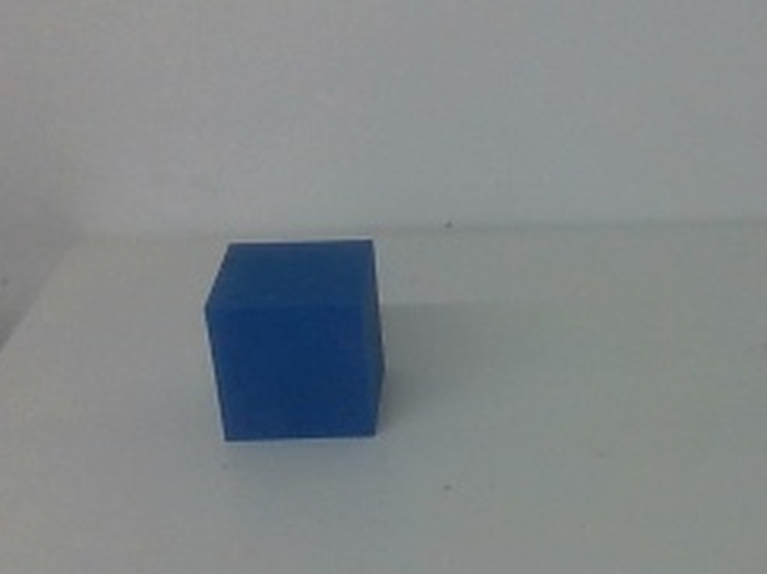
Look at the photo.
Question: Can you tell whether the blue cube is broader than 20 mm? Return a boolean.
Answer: True

